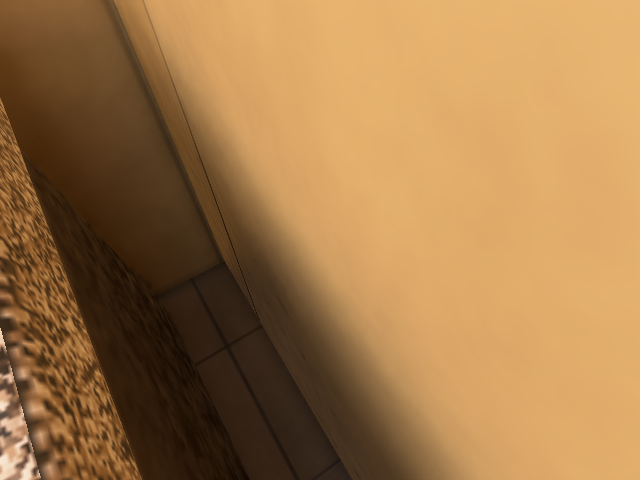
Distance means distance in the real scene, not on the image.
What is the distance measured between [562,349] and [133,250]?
92.4cm

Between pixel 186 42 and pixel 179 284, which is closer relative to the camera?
pixel 186 42

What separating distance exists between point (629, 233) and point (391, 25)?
6.4cm

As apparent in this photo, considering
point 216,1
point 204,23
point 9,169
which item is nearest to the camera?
point 216,1

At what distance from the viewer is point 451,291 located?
0.413 ft

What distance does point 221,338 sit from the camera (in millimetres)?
1037

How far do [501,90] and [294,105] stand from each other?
4.03 inches

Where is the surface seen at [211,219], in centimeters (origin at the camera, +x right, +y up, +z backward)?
(-22.1, 4.2, -83.4)

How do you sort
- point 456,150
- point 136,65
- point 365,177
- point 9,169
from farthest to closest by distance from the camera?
point 136,65, point 9,169, point 365,177, point 456,150

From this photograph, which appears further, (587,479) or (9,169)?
(9,169)

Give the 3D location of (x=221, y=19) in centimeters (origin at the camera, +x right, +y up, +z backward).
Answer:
(-4.6, 10.3, -19.1)

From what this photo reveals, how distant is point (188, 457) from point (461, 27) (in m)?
0.542

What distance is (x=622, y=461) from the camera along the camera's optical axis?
3.73 inches

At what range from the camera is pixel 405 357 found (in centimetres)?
19.3

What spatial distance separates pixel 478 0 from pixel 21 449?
0.177 metres

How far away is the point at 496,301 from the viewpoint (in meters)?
0.108

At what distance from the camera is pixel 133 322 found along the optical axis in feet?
1.917

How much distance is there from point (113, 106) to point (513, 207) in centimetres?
66.3

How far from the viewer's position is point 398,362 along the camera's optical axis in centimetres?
20.6

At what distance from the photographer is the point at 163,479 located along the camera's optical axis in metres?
0.372

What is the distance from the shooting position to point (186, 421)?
0.576 metres

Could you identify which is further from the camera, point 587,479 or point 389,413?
point 389,413

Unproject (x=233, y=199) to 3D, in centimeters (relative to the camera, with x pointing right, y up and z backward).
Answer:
(-9.1, 4.3, -43.3)
